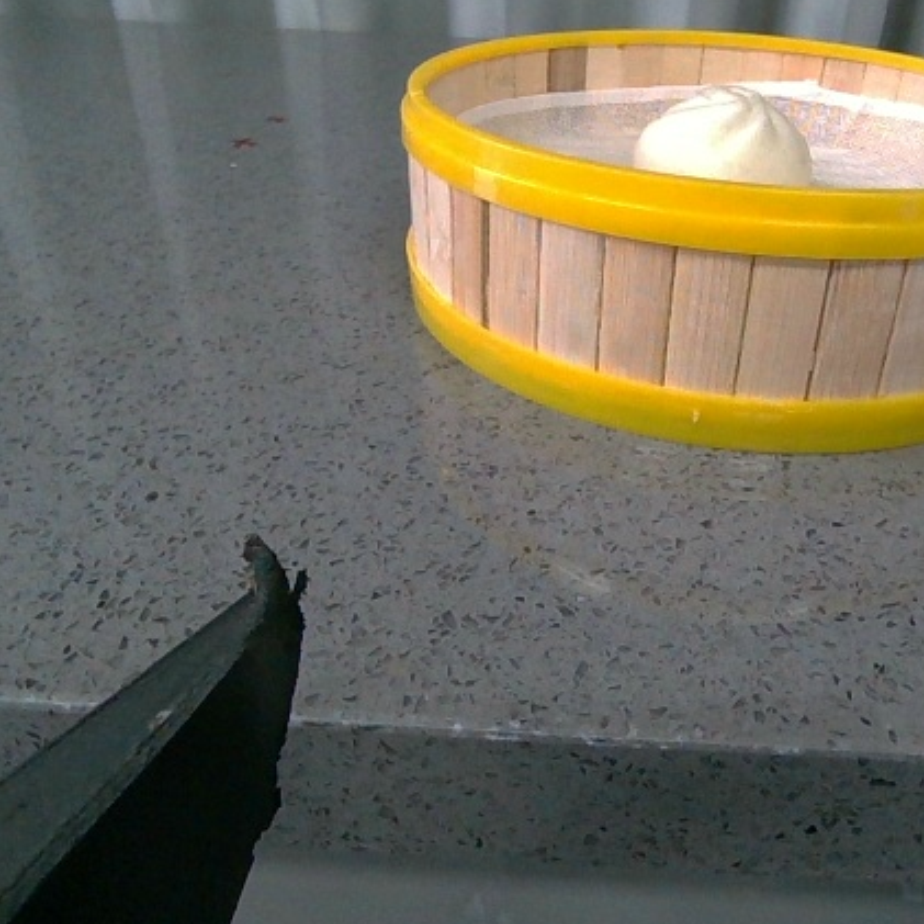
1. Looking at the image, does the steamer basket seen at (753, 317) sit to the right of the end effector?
Yes.
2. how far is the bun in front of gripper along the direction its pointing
0.201 m.
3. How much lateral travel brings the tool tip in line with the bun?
Right: 0.036 m.
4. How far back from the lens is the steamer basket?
0.206 m.
